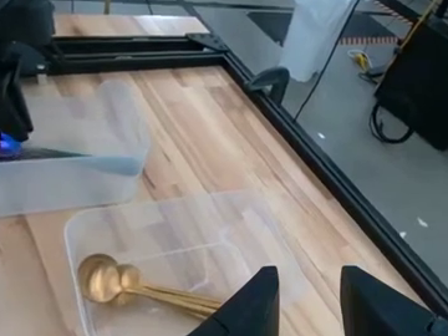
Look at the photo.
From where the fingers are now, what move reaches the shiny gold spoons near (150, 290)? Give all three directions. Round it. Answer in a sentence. The end effector reaches the shiny gold spoons near (150, 290) with its fingertips after moving 14 centimetres left, 16 centimetres down and 25 centimetres forward.
